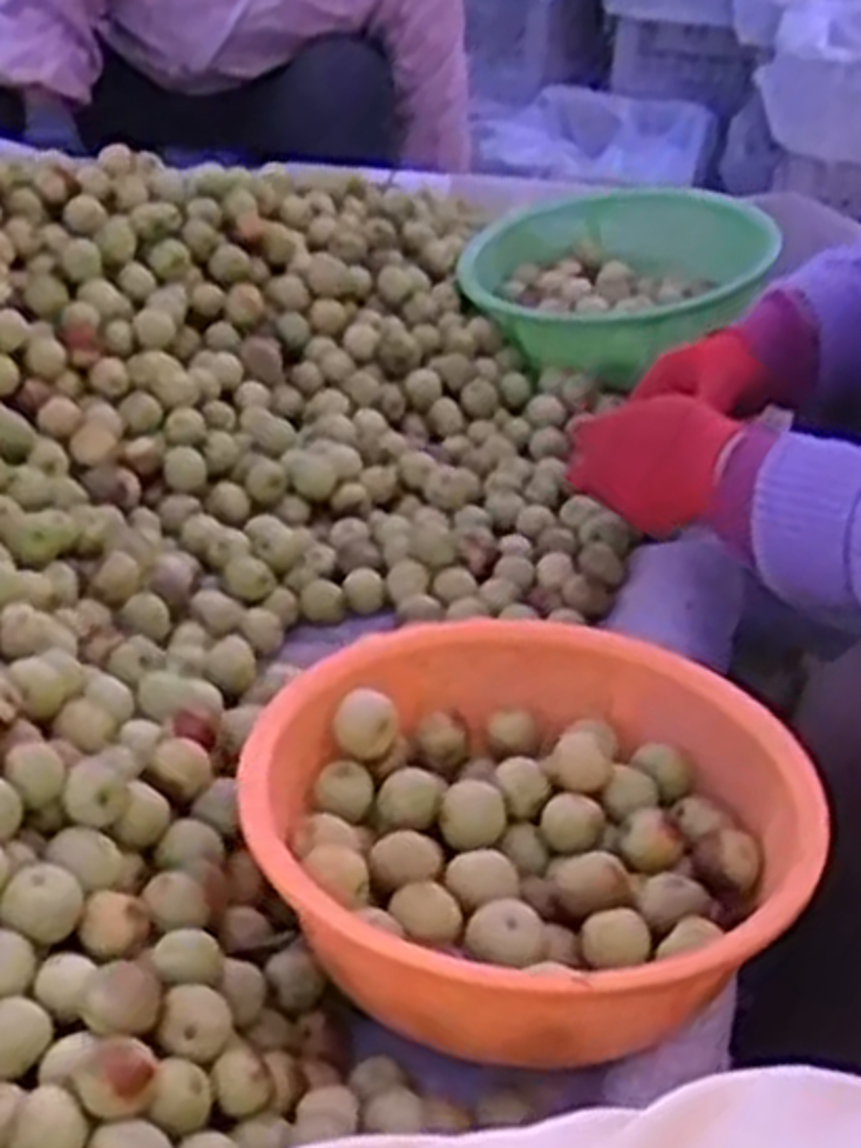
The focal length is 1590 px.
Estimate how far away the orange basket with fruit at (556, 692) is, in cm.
77.2
